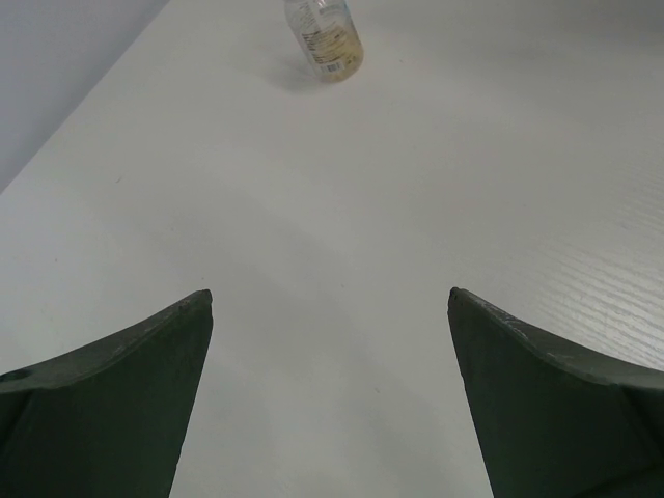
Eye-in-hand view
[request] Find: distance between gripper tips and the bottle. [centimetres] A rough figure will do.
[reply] around 27 cm
